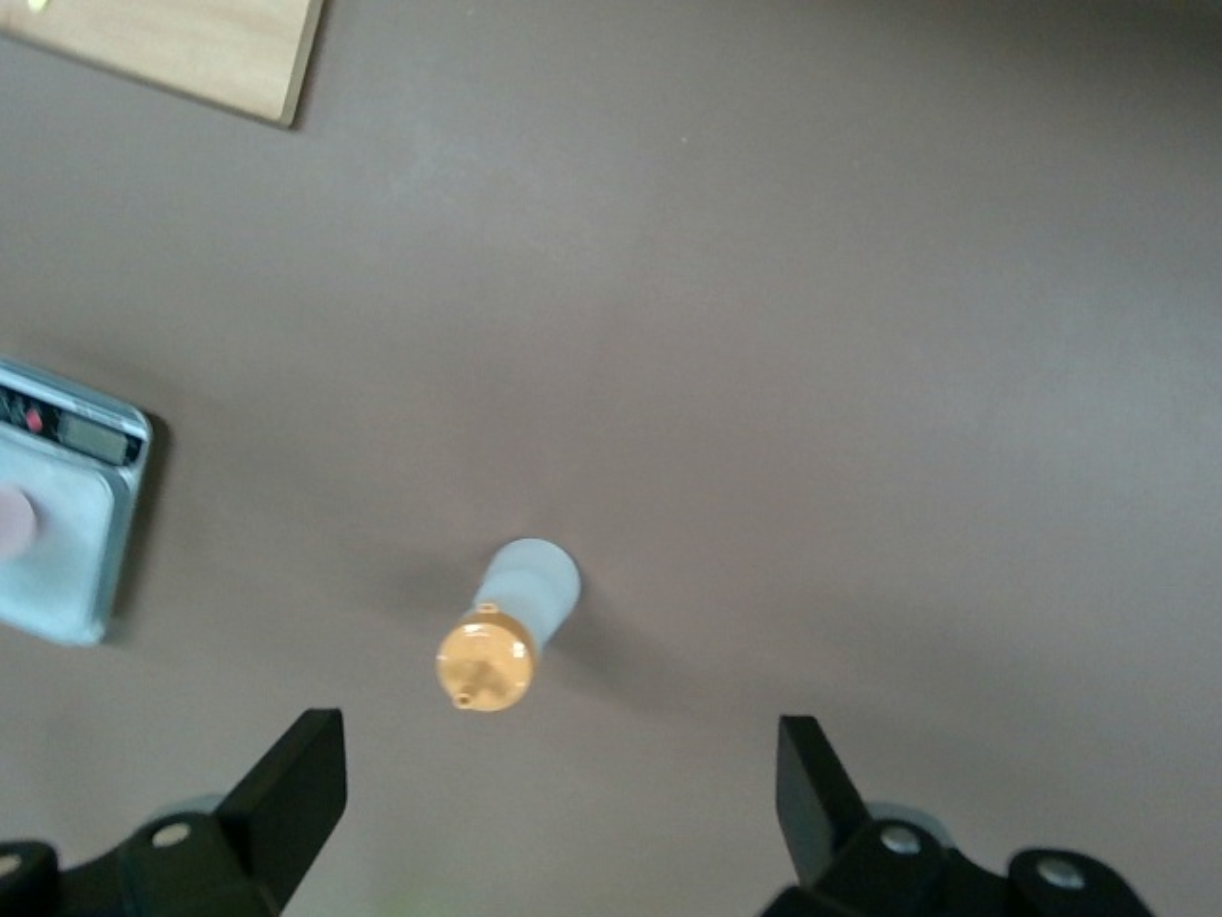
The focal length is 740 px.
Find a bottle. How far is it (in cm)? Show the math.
Position in the image: (527, 593)
Endpoints: (471, 605), (543, 648)
Apparent size = √((543 − 471)² + (648 − 605)²) = 84 px
Physical size ≈ 4.9 cm
Distance = focal length × physical size / apparent size = 740 × 4.9 / 84 = 43.2 cm
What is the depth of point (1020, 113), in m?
0.480
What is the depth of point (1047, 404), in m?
0.503
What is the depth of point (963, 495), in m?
0.518
